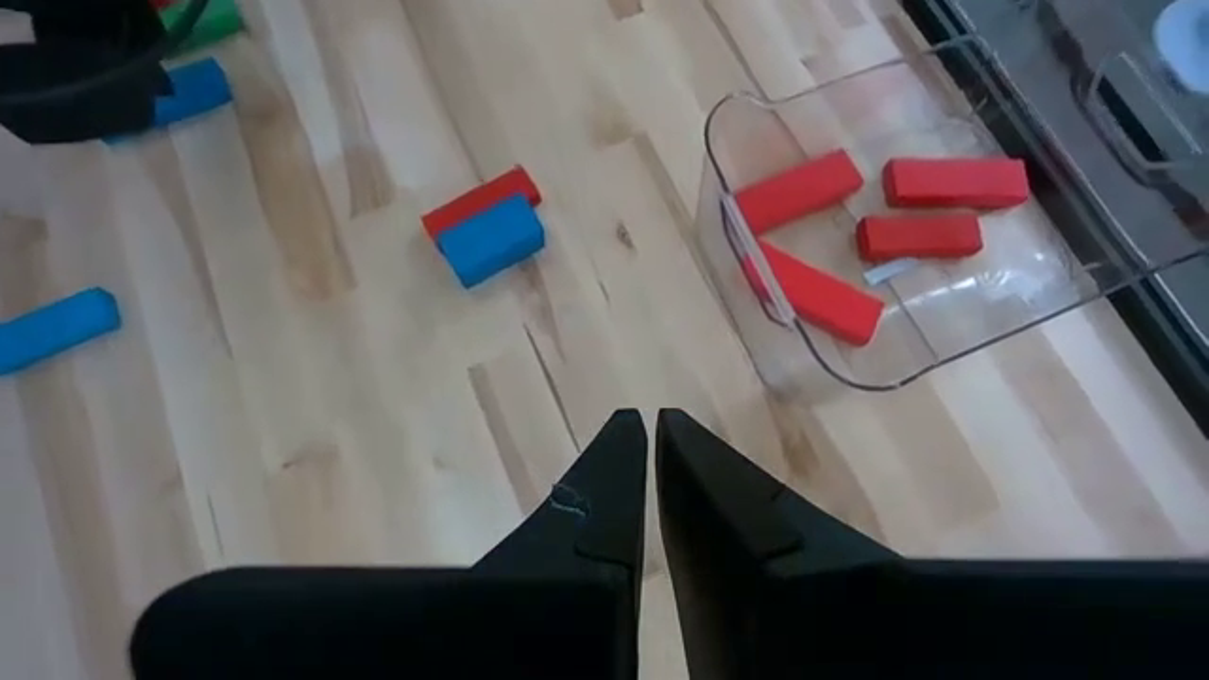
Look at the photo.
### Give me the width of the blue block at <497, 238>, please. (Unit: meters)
0.037 m

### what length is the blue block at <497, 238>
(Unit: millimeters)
60 mm

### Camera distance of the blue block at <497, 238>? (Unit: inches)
14.8 in

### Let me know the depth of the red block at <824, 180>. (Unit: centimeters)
40.3 cm

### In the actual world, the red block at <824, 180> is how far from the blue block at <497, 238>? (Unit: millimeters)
216 mm

